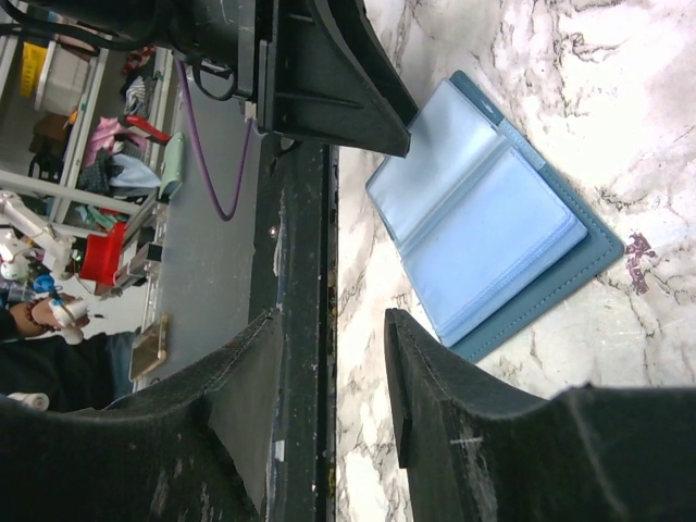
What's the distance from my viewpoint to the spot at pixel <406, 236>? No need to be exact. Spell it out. Twenty-eight centimetres
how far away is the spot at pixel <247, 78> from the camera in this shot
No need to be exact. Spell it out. Twenty-three centimetres
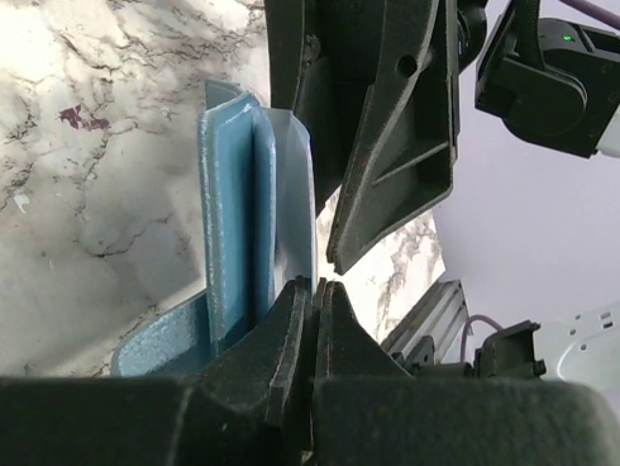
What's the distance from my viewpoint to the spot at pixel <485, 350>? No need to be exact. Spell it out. Forty-eight centimetres
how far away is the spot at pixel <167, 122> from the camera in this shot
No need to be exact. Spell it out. Twenty-seven centimetres
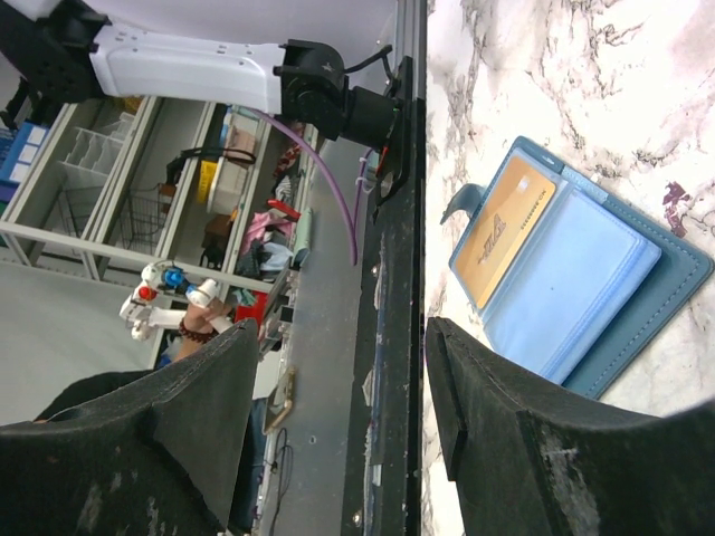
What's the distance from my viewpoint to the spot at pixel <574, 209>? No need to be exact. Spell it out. Twenty-one centimetres
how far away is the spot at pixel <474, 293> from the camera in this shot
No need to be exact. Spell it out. Twenty-eight centimetres
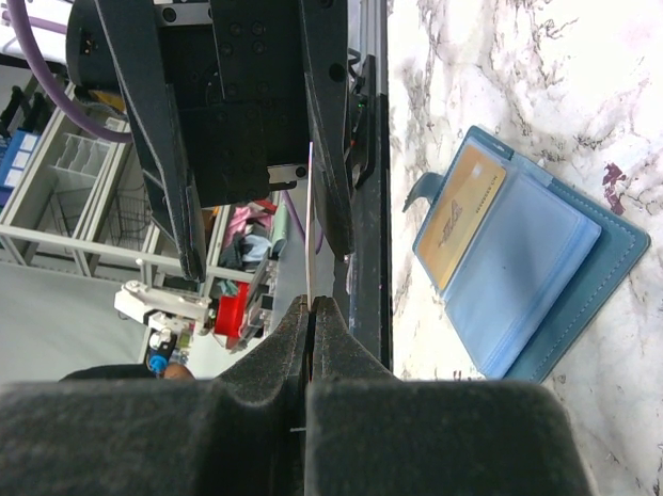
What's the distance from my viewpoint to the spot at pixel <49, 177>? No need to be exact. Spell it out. Two hundred twenty centimetres
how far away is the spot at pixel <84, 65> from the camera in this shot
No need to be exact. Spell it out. Twenty-two centimetres
